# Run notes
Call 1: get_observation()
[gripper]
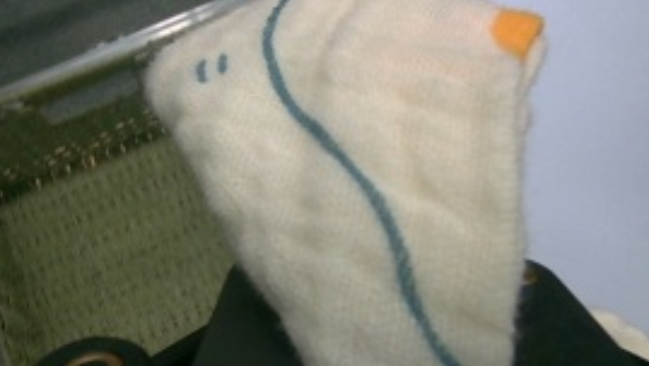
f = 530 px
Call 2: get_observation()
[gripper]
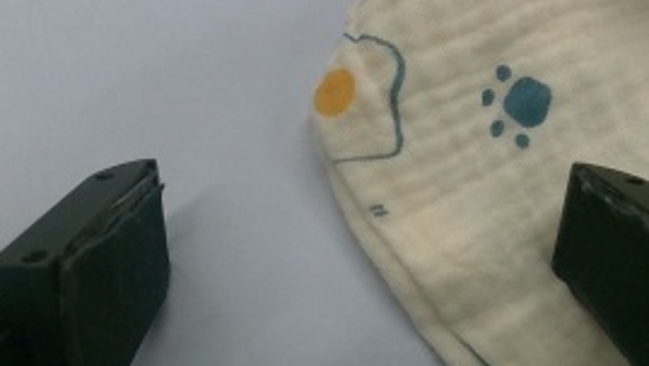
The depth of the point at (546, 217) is 4 inches.
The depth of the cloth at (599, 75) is 4 inches.
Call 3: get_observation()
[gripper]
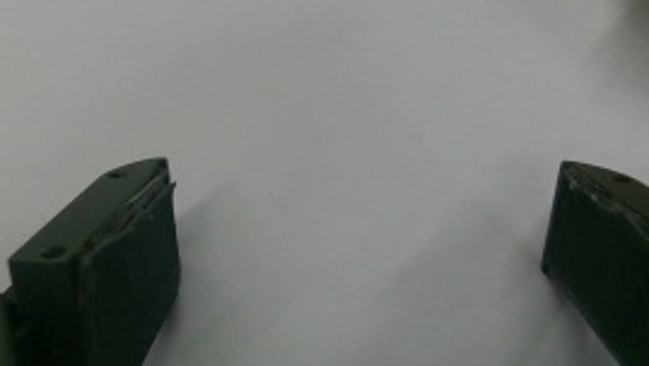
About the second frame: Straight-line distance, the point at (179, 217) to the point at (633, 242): 3 inches.
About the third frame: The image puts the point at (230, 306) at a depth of 4 inches.
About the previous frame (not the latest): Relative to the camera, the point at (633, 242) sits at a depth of 3 inches.
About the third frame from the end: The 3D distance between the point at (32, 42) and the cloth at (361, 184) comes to 60 inches.
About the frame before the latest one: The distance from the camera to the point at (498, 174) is 4 inches.
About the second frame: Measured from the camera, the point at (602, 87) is 4 inches away.
